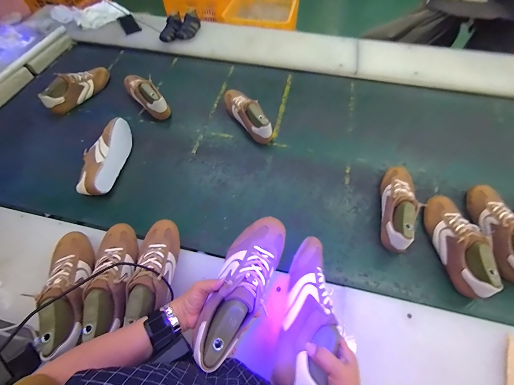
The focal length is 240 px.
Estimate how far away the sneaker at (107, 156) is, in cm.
77.7
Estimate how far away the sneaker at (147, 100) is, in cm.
92.9
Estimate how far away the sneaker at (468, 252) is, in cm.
63.2
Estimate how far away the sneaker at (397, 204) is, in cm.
68.8
